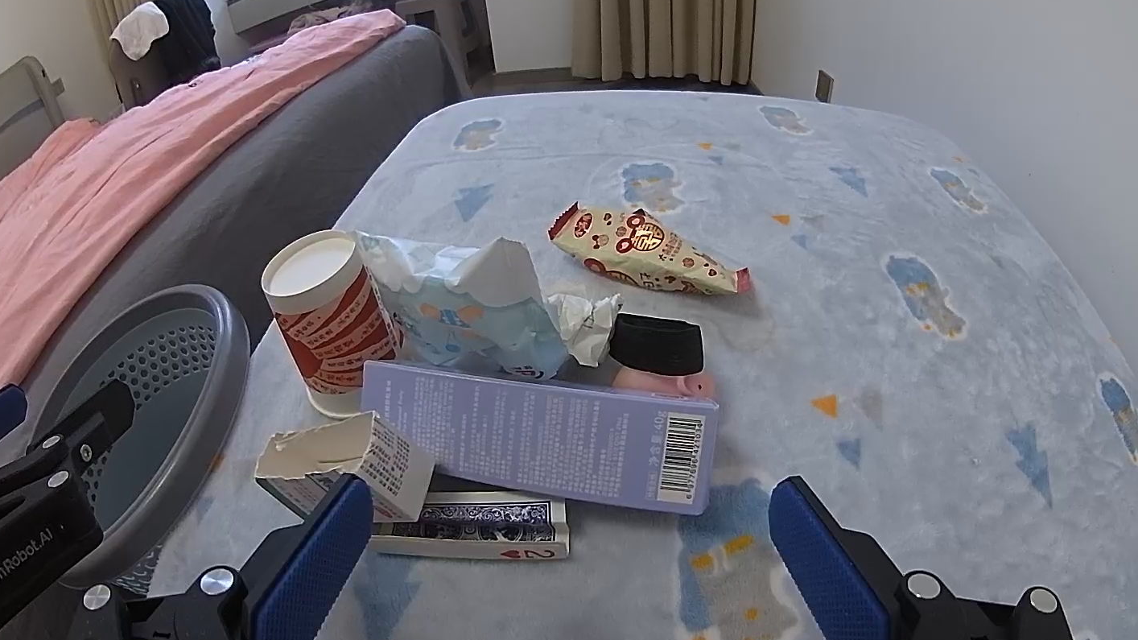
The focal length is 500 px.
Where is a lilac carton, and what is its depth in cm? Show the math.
Pixel: (555, 439)
Edge pixels: (529, 491), (543, 382)
Size in pixels = √((543 - 529)² + (491 - 382)²) = 110 px
Real size ≈ 4.4 cm
Distance = focal length × real size / size in pixels = 500 × 4.4 / 110 = 20.0 cm
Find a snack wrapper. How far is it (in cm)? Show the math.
Pixel: (627, 246)
Edge pixels: (639, 286), (663, 225)
Size in pixels = √((663 - 639)² + (286 - 225)²) = 66 px
Real size ≈ 4.0 cm
Distance = focal length × real size / size in pixels = 500 × 4.0 / 66 = 30.3 cm
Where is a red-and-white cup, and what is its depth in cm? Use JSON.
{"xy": [319, 291], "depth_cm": 20.1}
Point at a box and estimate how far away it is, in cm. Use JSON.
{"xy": [300, 464], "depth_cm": 17.5}
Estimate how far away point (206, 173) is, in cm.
48.1
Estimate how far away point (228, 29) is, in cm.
172.0
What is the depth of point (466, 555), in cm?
18.8
